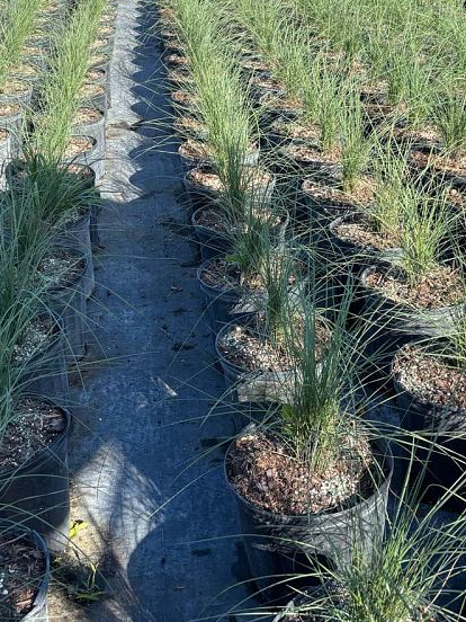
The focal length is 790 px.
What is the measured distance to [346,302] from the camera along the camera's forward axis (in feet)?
6.62

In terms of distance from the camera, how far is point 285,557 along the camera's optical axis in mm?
1792

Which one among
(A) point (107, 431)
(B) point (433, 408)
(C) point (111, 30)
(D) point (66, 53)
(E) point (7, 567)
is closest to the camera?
(E) point (7, 567)

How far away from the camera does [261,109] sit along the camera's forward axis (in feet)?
11.8

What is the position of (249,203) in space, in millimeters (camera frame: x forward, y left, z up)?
(2725, -57, 376)

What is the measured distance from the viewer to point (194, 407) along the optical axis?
2650 millimetres

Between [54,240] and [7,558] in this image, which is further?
[54,240]

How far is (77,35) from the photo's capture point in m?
4.35

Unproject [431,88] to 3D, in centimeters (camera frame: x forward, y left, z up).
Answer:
(332, -85, 95)

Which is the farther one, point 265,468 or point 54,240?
point 54,240

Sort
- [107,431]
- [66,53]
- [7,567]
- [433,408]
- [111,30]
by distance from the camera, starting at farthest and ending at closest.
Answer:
1. [111,30]
2. [66,53]
3. [107,431]
4. [433,408]
5. [7,567]

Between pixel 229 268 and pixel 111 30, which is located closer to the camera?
pixel 229 268

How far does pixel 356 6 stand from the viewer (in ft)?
15.6

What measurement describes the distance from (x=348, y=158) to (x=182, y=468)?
4.38ft

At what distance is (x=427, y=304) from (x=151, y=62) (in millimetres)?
4389

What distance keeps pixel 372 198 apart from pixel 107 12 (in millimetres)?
4346

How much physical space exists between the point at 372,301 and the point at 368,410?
13.2 inches

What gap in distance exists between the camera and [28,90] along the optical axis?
429 centimetres

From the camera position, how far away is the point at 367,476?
6.23ft

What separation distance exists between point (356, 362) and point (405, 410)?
19cm

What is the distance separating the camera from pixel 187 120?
3.61m

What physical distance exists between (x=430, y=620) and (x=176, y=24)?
4766mm

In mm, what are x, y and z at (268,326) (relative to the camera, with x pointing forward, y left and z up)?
(2280, -102, -42)
